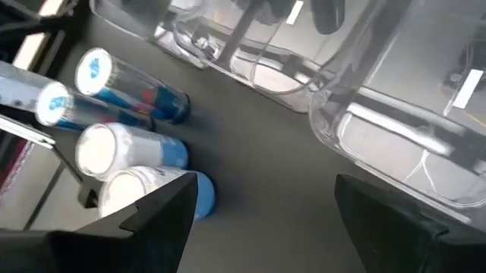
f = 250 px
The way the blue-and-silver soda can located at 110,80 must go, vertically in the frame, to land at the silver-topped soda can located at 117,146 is down.
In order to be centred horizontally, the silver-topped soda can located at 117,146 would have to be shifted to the right.
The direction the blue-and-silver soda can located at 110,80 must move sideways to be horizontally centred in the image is right.
